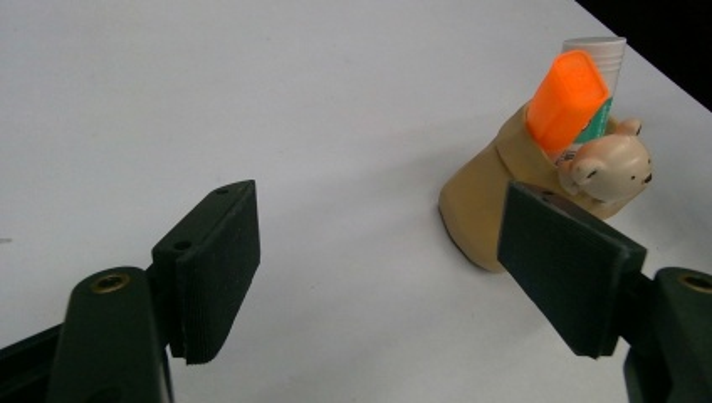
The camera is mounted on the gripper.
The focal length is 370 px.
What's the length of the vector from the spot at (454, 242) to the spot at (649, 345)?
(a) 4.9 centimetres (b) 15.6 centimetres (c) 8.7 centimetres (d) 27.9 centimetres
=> b
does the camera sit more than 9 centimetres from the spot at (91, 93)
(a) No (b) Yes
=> b
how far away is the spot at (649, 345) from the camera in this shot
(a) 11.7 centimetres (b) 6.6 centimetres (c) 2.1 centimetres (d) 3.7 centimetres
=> b
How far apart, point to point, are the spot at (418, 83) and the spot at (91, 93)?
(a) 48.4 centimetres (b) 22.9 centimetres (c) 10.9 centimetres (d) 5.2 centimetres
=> b
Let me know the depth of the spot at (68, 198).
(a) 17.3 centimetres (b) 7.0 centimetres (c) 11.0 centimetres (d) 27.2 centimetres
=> a
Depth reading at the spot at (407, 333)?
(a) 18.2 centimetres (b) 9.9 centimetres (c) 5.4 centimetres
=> a
